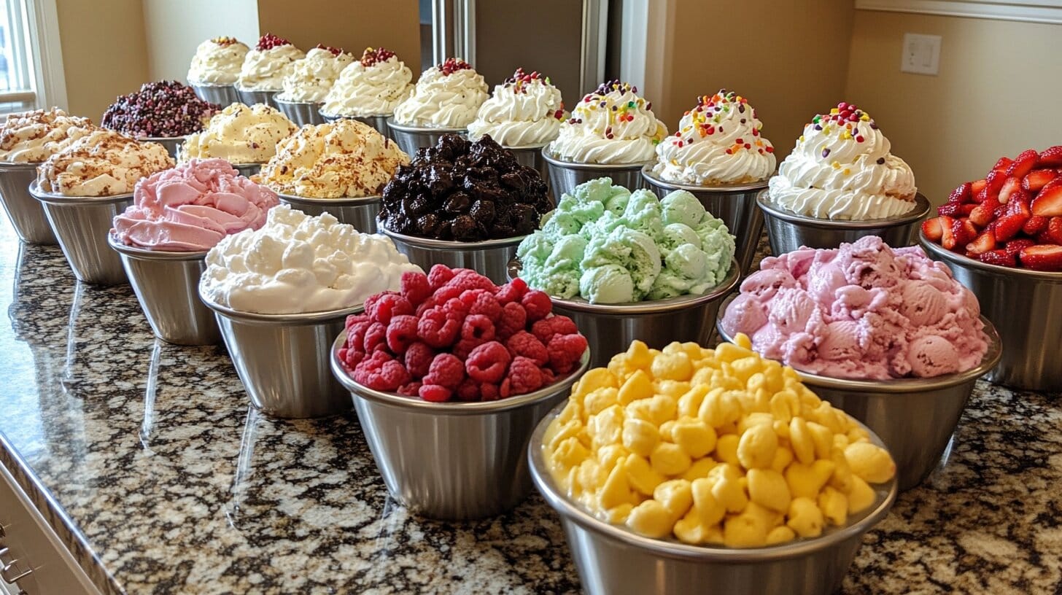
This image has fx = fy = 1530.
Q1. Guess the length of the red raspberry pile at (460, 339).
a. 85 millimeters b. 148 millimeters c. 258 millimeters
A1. b

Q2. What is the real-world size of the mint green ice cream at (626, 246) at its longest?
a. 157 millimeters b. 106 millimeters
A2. a

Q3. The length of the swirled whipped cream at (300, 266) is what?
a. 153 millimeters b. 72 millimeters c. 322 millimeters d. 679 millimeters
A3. a

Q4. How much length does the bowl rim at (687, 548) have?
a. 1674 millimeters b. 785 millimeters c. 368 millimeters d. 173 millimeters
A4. d

